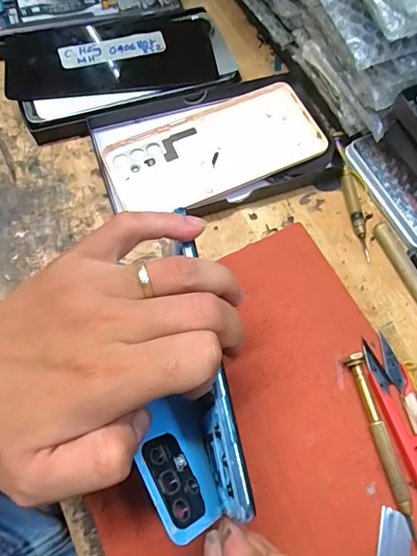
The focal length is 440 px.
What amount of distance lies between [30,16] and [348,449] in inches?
16.10

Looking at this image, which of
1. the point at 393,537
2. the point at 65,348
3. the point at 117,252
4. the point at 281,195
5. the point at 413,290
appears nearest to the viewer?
the point at 65,348

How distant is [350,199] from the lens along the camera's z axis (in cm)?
32.8

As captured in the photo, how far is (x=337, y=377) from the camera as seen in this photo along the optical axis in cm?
28.0

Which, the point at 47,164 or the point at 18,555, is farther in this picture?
the point at 18,555

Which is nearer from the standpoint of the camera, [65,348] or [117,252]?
[65,348]

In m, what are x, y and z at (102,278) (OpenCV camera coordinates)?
(-0.048, 0.000, 0.203)

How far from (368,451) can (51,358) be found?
192 millimetres

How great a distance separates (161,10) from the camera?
0.377 metres

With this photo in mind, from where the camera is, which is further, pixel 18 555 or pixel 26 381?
pixel 18 555

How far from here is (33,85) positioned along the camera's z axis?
1.082ft

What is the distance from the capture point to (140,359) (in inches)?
7.19

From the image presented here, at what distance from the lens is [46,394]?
0.185 m

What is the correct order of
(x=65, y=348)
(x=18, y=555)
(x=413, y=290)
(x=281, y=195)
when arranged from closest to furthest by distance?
(x=65, y=348) < (x=413, y=290) < (x=281, y=195) < (x=18, y=555)

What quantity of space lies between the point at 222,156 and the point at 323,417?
0.653ft

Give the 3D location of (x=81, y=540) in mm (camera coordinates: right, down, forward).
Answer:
(-69, 143, 251)

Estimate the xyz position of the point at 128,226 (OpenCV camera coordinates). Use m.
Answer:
(-0.038, -0.025, 0.211)

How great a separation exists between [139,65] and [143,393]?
10.90 inches

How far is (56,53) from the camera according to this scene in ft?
1.151

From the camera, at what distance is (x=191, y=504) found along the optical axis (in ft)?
0.687

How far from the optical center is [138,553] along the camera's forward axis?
24.6cm

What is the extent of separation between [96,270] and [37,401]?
0.197ft

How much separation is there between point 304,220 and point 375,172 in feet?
0.212
